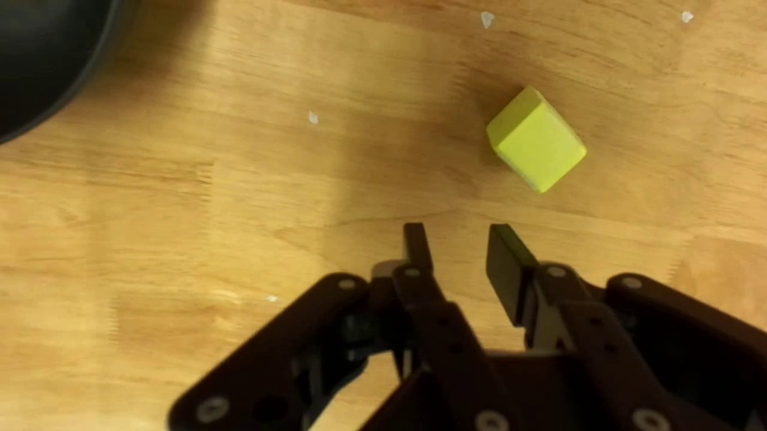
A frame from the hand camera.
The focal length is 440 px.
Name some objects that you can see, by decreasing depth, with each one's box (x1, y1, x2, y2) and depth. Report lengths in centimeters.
1. yellow cube block: [487, 86, 587, 193]; 19.2 cm
2. black bowl: [0, 0, 137, 144]; 18.6 cm

